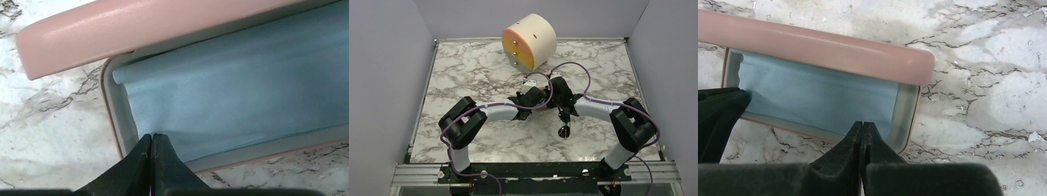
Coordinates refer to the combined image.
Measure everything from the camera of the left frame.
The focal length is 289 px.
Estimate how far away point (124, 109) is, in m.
0.153
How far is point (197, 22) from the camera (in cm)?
7.1
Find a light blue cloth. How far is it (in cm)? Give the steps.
Location: (260, 93)
Opposite edges: (254, 26), (288, 136)
Span in pixels = √((288 - 254)² + (136 - 26)²) = 115 px
Actual span ≈ 5.8 cm
Depth = focal length × actual span / span in pixels = 289 × 5.8 / 115 = 14.6 cm
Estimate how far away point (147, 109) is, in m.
0.153
